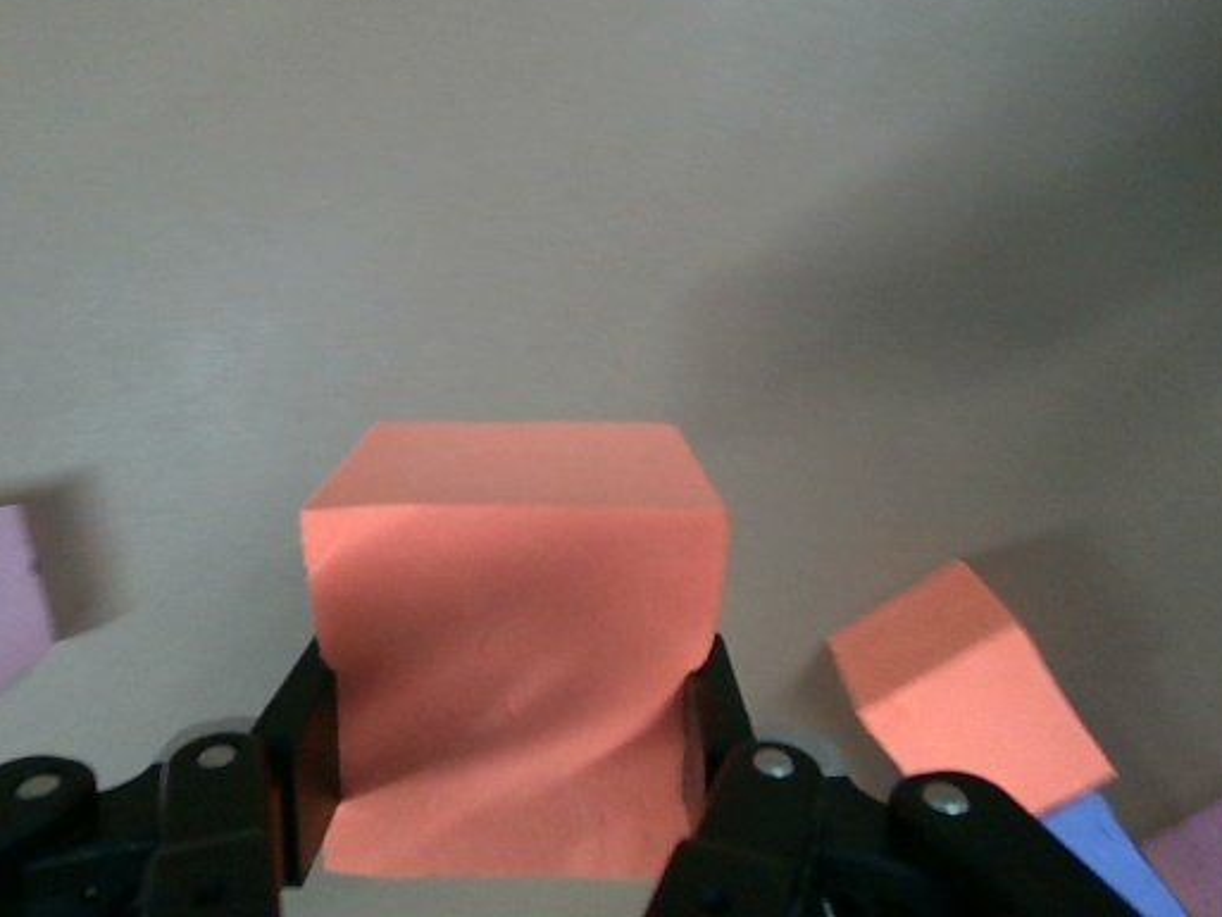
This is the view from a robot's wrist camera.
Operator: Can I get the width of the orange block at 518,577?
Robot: 2.2in
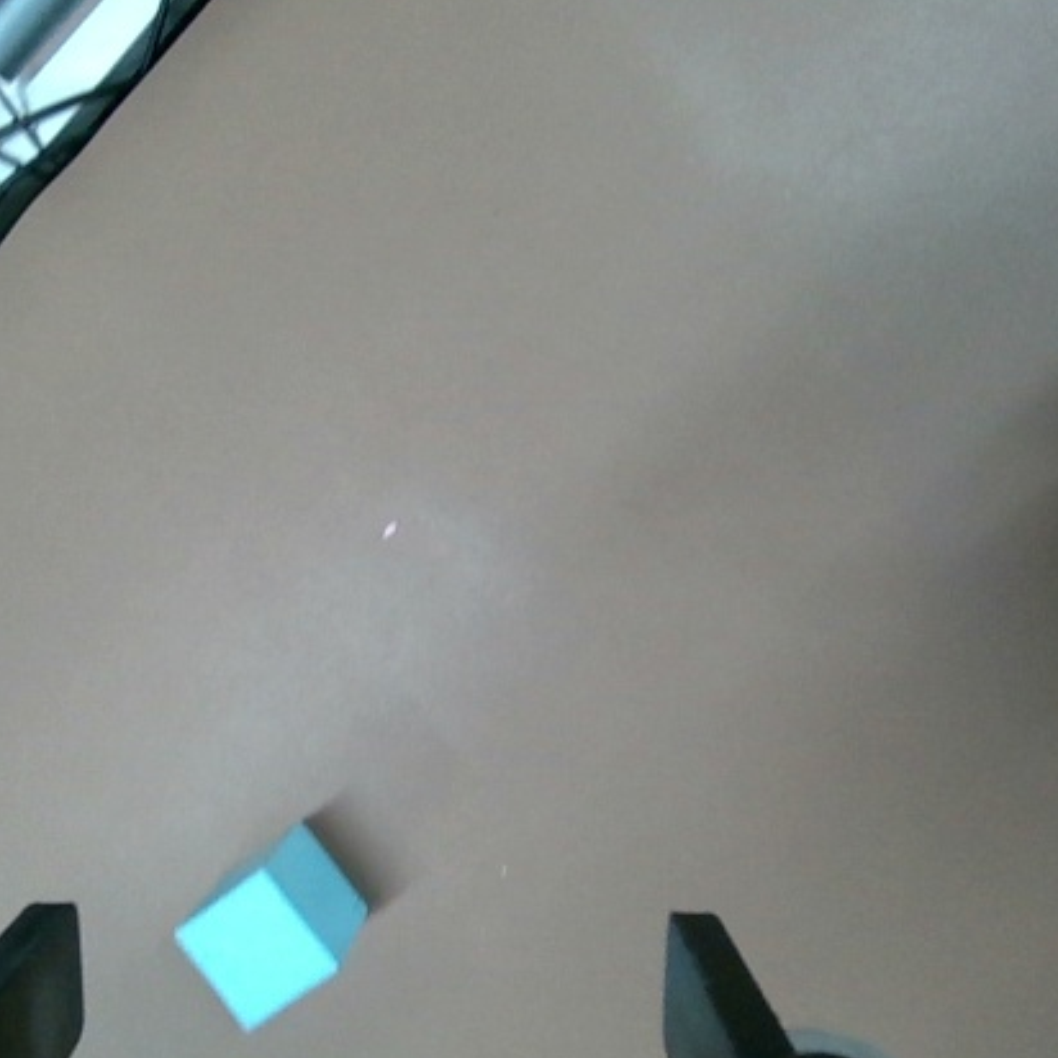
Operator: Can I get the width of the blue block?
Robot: 3.3in
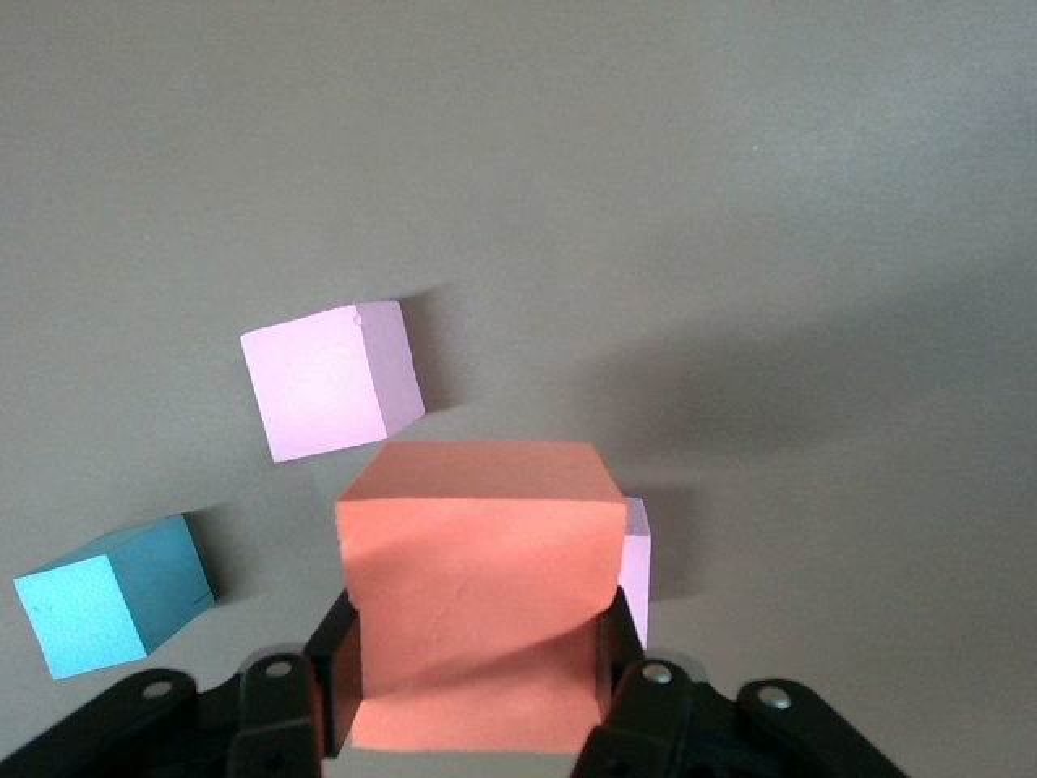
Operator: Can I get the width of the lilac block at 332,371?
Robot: 3.1in
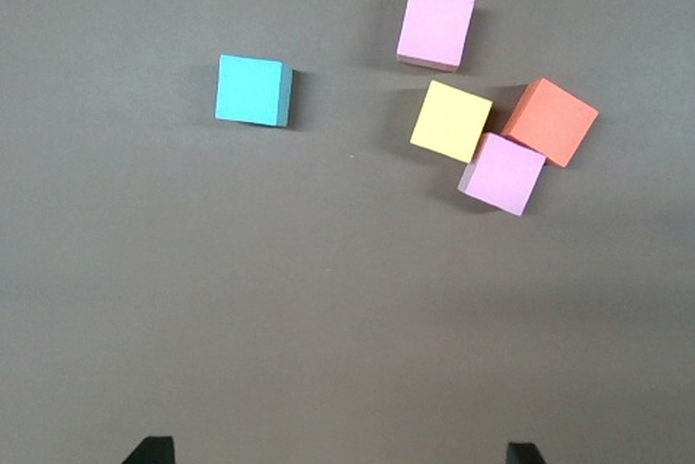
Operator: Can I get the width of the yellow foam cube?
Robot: 2.3in
